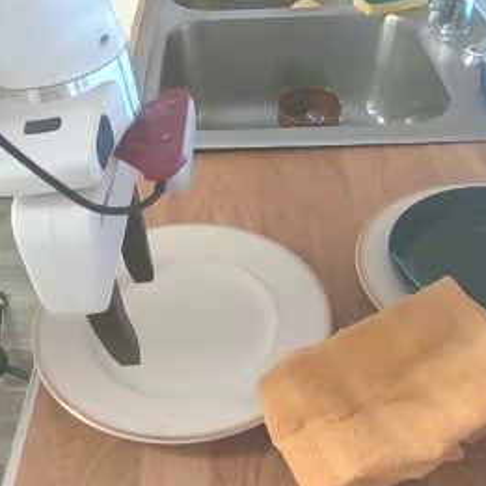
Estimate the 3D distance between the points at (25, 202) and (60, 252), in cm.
3.4
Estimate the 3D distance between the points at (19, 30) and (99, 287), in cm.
14.9
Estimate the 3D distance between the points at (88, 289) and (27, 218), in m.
0.05
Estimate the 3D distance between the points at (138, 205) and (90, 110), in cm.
16.7
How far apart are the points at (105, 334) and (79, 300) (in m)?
0.09
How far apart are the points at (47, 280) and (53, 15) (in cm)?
14.6
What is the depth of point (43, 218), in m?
0.40
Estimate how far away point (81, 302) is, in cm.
41.2
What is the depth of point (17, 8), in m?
0.39
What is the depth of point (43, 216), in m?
0.40
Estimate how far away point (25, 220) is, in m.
0.40
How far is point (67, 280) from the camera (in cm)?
40.6
